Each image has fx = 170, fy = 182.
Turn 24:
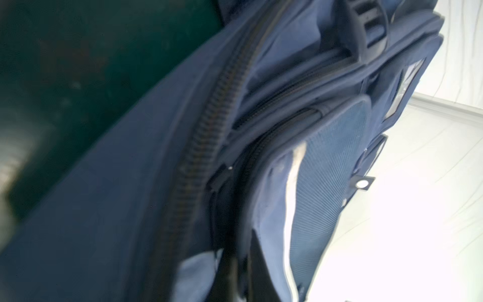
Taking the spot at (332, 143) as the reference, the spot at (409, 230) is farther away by 404 millimetres.
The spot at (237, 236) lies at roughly 80 millimetres from the camera.
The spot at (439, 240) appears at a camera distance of 480 millimetres.
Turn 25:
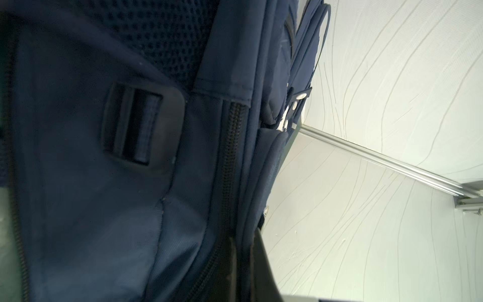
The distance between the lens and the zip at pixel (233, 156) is 79 millimetres.
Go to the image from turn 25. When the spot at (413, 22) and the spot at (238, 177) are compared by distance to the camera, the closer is the spot at (238, 177).
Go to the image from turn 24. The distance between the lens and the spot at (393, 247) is 534 millimetres.
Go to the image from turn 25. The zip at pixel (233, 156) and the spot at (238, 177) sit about 9 millimetres from each other.
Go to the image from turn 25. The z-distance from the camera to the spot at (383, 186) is 627 millimetres.
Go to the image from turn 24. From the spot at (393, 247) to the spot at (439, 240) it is 108 millimetres.
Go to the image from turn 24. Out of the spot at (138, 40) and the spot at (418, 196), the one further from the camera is the spot at (418, 196).
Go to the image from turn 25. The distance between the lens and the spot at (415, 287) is 515 millimetres.
